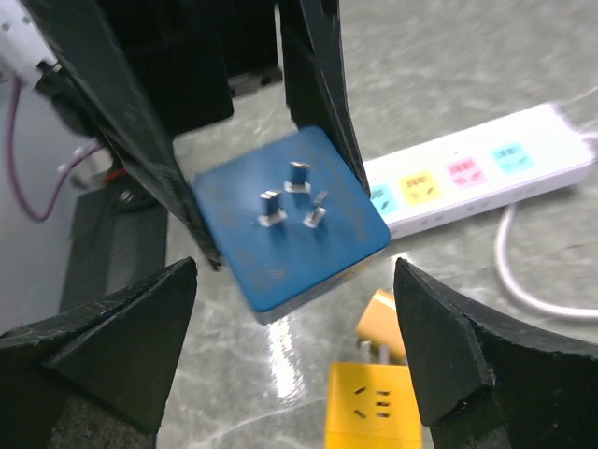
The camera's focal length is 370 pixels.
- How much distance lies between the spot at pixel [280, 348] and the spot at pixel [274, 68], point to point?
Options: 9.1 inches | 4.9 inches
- 9.1 inches
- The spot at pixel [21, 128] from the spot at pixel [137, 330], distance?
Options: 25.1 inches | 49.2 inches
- 25.1 inches
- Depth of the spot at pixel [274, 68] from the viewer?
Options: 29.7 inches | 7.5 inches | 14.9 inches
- 7.5 inches
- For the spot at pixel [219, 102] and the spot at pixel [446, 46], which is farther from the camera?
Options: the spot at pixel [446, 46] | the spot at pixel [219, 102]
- the spot at pixel [446, 46]
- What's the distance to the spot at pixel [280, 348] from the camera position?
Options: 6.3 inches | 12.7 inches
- 12.7 inches
